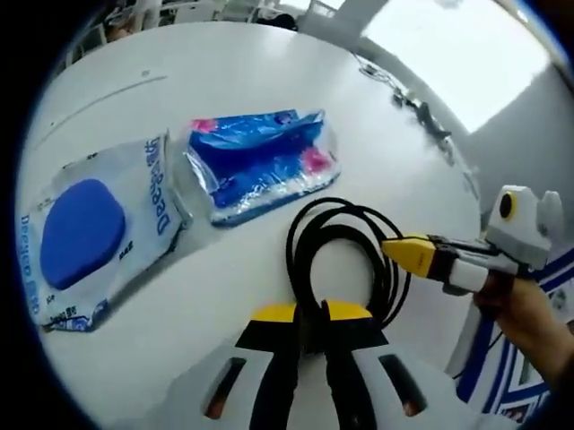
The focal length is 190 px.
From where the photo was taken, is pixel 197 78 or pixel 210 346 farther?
pixel 197 78

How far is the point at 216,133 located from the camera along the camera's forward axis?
146mm

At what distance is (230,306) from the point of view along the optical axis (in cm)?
10.7

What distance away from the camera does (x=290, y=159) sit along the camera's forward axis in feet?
0.554

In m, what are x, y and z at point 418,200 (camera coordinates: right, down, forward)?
(0.184, -0.034, 0.271)

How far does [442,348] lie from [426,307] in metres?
0.092

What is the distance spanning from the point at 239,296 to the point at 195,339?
44 mm

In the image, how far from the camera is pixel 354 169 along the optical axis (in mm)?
219

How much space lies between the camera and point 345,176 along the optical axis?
8.14 inches

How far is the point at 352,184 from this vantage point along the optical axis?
0.205 m

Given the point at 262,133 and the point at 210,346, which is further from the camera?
the point at 262,133

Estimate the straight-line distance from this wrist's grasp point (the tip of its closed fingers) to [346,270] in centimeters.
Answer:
5.1

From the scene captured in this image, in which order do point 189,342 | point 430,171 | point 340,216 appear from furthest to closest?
point 430,171, point 340,216, point 189,342

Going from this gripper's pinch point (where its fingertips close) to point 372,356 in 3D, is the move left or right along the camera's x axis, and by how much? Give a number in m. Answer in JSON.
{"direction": "right", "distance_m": 0.028}

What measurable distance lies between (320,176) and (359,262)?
0.090 m

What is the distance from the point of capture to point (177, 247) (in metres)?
0.106

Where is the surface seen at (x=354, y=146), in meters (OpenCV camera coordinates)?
(0.068, -0.103, 0.243)

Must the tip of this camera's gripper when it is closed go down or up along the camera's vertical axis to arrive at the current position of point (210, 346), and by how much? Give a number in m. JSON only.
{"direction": "down", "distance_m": 0.029}

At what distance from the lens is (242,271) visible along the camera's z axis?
0.120 metres

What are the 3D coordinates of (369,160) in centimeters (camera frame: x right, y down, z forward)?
(8.8, -8.3, 24.4)

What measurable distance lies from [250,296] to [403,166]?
1.019ft

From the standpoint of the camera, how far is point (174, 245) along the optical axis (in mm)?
92

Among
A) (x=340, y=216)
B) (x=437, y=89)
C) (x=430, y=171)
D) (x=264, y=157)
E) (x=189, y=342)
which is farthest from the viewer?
(x=437, y=89)

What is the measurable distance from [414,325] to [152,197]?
0.272 m

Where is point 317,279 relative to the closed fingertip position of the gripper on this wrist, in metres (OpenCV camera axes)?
(0.012, -0.006, 0.018)

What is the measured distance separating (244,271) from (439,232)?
0.309 m

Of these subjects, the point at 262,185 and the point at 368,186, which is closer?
the point at 262,185
